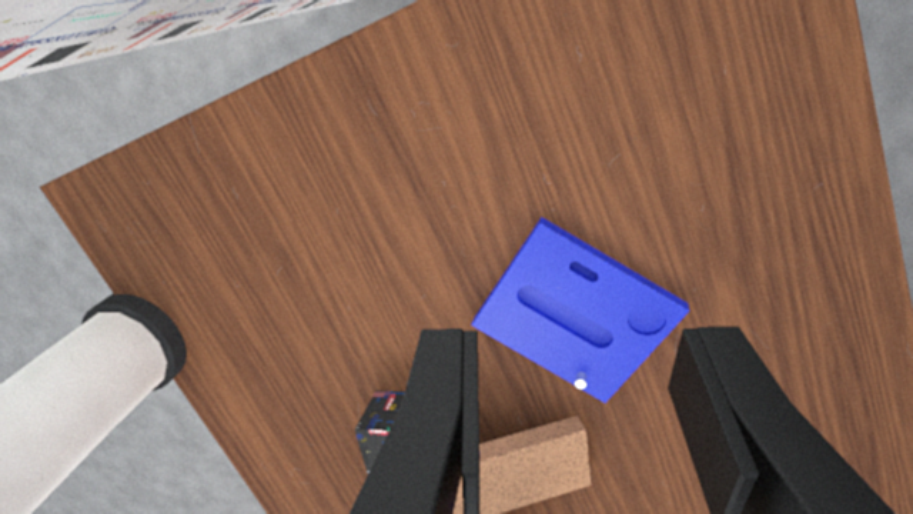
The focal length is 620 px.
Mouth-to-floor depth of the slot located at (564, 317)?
0.5 cm
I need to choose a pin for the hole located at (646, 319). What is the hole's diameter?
2.4 cm
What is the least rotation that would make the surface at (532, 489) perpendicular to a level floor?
63 degrees
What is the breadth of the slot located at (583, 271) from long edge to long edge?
0.8 cm
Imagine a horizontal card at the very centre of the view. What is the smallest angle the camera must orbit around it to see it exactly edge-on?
60 degrees
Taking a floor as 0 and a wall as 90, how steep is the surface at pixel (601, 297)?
0 degrees
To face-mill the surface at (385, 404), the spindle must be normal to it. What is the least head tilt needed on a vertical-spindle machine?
90 degrees
